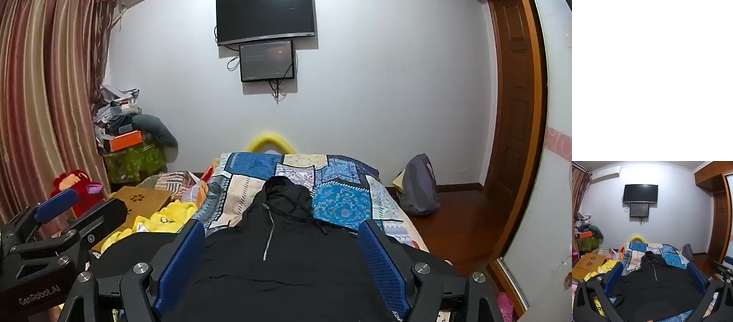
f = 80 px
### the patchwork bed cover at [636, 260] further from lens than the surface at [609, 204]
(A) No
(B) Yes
(A) No

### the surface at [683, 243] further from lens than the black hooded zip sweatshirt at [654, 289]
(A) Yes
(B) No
(A) Yes

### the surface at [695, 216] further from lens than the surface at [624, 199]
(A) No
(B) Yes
(B) Yes

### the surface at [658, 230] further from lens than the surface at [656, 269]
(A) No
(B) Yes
(B) Yes

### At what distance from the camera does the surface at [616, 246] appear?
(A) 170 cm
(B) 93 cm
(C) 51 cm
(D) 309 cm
(A) 170 cm

